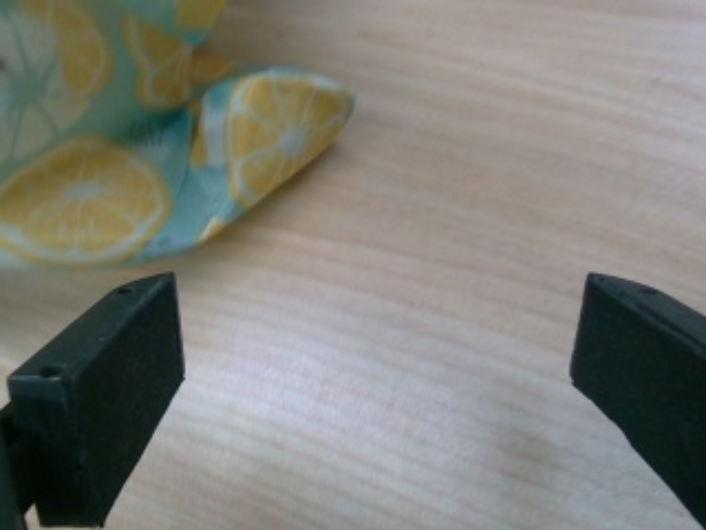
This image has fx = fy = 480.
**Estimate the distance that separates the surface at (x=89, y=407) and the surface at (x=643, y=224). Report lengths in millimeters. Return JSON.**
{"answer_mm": 158}

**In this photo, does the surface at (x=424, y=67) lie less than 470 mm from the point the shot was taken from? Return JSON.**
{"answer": true}

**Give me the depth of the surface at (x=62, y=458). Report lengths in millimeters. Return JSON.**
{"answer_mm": 62}

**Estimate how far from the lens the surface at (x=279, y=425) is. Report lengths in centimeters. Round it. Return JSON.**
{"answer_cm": 13}

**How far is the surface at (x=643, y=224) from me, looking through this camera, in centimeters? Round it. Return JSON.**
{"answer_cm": 15}

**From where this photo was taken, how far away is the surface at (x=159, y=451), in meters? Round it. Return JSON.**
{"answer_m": 0.13}

